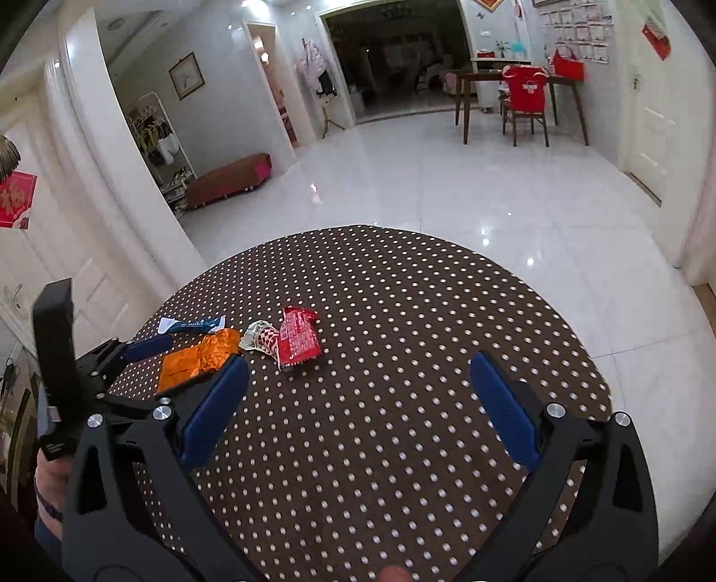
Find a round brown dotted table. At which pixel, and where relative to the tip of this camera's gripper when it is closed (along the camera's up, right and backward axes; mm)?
[403,448], offset (-69, 26, -18)

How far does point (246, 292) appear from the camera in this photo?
1.036 feet

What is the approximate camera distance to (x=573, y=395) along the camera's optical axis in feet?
0.414

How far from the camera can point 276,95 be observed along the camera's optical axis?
10.649 feet

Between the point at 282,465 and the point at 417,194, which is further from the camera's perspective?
the point at 417,194

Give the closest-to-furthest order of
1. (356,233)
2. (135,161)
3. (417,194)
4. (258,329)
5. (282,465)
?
(282,465) → (258,329) → (356,233) → (135,161) → (417,194)

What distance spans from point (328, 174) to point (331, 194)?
21.24 inches

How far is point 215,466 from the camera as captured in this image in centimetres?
16.1

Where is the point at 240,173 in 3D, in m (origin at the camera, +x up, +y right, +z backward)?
(1.166, -1.338, -2.782)

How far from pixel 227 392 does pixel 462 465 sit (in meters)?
0.135

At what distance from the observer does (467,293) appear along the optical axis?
0.224 meters

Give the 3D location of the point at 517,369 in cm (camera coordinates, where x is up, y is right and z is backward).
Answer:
(-6.2, 10.7, -15.9)

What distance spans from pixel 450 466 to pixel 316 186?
2.555 m

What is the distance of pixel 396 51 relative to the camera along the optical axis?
3859 millimetres

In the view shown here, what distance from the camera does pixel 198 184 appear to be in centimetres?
297.8

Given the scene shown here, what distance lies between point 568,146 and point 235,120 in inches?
146.27

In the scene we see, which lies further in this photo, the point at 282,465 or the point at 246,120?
the point at 246,120

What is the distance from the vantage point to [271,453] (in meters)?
0.164

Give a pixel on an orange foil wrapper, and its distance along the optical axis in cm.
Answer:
(197, 358), 24.6 cm
